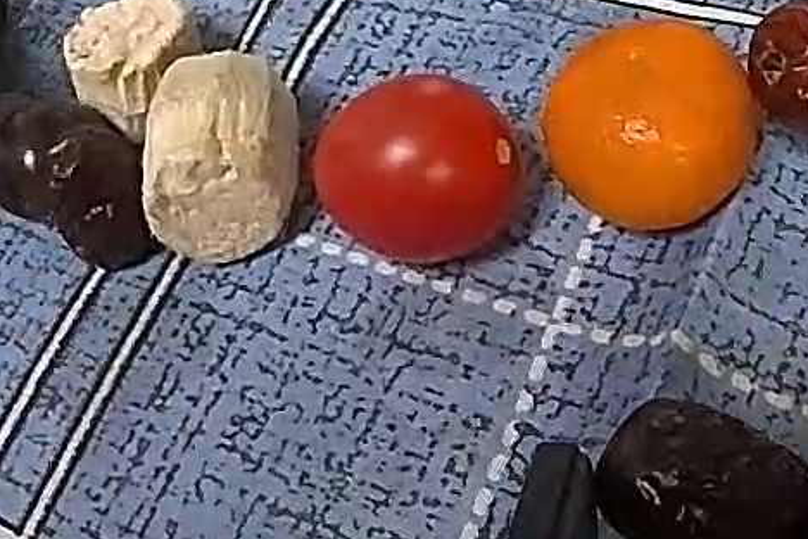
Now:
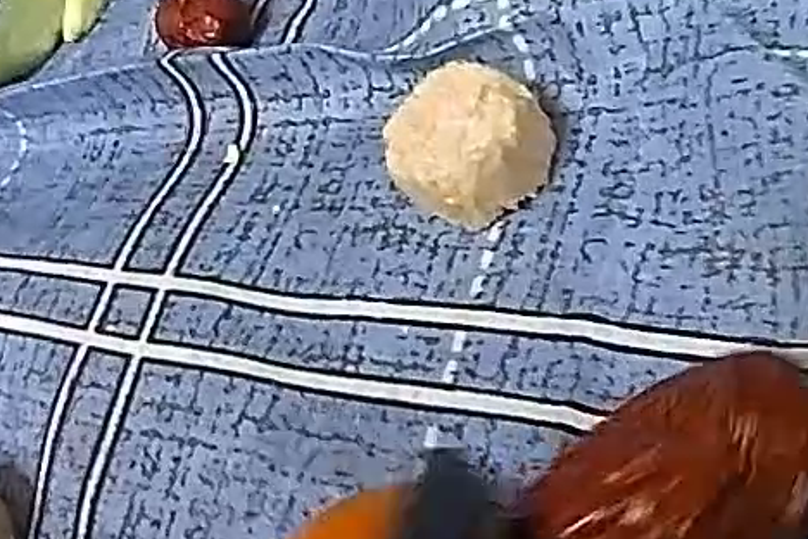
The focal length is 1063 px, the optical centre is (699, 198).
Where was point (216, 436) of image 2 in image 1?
[464, 11]
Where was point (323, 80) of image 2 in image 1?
out of view
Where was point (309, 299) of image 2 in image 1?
out of view
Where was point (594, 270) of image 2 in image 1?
out of view
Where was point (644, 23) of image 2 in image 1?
out of view
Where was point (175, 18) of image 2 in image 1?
out of view
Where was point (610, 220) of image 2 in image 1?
out of view
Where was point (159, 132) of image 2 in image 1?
out of view
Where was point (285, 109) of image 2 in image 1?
out of view
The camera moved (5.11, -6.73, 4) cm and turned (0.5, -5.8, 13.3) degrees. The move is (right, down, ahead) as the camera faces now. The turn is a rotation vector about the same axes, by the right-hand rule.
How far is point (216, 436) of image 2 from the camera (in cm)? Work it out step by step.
Same point in image 1: (464, 11)
Lens distortion: too large to triangulate
Depth by eye ≈ 16.9 cm
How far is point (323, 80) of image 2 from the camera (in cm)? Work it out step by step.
Same point in image 1: out of view, so can't triangulate
Depth by eye ≈ 20.9 cm
